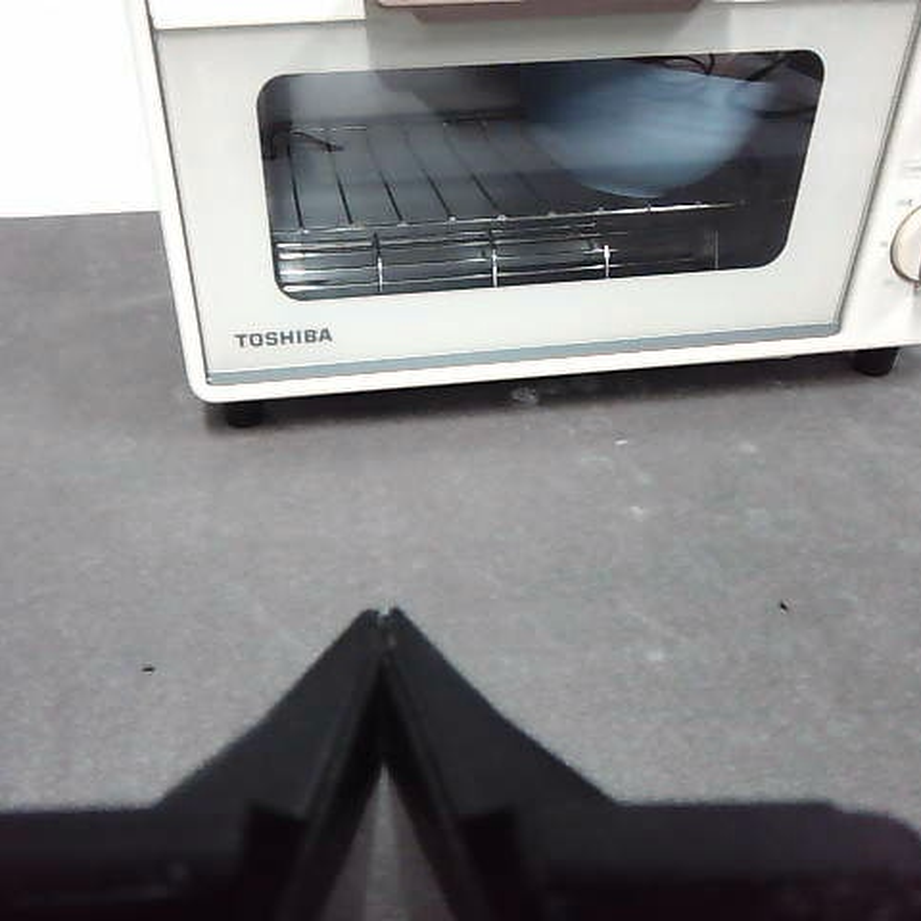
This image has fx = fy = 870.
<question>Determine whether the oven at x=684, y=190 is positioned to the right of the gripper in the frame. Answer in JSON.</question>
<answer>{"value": true}</answer>
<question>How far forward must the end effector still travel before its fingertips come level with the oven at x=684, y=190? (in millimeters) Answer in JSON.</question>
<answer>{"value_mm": 272}</answer>
